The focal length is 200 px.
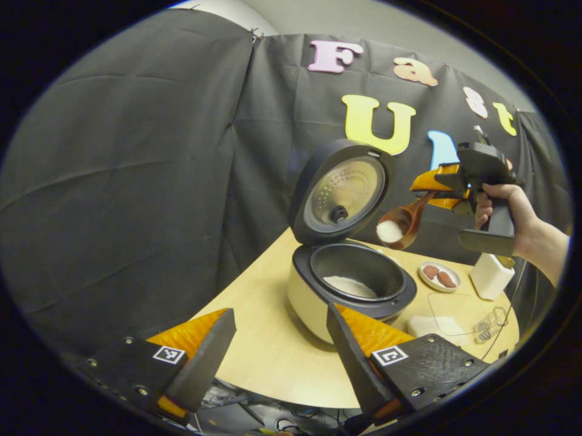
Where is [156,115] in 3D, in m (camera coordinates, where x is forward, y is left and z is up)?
(0.481, 0.486, 0.433)

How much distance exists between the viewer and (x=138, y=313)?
1.798ft

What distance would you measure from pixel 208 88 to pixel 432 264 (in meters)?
1.337

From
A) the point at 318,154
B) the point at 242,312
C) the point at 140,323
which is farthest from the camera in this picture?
the point at 140,323

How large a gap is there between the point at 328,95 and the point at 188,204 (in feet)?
2.785

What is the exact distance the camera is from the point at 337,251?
1.493 ft

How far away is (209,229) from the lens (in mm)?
870

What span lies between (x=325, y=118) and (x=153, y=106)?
72.7 cm

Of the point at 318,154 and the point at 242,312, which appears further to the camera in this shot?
the point at 242,312

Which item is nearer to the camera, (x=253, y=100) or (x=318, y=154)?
(x=318, y=154)

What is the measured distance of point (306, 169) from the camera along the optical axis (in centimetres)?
32.8

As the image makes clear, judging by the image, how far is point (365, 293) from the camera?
415 millimetres

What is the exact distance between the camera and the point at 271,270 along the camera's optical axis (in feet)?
1.936

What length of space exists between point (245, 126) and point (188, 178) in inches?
16.39

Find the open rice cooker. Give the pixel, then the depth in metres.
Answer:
[348, 284], 0.450 metres

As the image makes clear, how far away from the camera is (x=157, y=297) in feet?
2.124

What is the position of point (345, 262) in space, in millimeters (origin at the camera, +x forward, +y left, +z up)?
(471, -140, -129)

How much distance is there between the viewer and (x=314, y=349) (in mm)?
314

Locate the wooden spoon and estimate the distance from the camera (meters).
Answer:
(402,223), 0.337 meters
